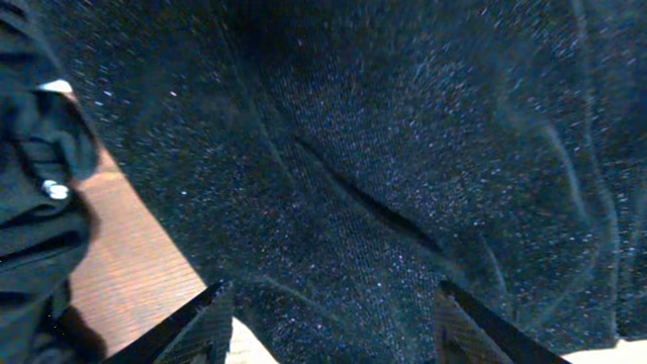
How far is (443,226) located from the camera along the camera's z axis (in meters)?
0.258

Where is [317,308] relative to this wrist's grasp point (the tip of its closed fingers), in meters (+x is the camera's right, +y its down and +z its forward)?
(-0.005, 0.055, 0.136)

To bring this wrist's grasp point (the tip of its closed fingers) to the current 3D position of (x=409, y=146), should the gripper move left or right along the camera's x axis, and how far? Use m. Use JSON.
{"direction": "right", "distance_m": 0.066}

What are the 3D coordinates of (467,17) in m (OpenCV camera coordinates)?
(0.110, -0.129, 0.254)

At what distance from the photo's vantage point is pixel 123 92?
0.710 ft

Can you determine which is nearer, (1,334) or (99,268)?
(1,334)

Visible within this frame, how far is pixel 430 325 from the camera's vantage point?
82 millimetres

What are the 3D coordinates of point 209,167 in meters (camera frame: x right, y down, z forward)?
(-0.081, -0.011, 0.228)

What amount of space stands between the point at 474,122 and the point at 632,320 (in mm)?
220

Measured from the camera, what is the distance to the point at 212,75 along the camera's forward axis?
0.232 m

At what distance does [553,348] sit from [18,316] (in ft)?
1.288

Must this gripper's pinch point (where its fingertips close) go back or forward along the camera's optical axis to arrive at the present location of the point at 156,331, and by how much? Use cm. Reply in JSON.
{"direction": "back", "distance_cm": 3.0}

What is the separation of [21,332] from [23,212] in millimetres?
81

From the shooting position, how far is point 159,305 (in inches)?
10.39

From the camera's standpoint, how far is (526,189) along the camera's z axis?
0.852 ft

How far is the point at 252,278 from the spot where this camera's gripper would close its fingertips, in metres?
0.149

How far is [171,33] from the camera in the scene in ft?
0.729

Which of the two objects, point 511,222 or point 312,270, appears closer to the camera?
point 312,270

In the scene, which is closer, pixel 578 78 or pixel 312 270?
pixel 312 270

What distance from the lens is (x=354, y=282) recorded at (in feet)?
0.743

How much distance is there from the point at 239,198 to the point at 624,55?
0.325m

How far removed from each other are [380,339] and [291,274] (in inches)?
3.16

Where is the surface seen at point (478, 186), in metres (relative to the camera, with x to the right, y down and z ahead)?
(0.120, 0.003, 0.258)

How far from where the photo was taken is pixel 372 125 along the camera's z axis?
0.833ft
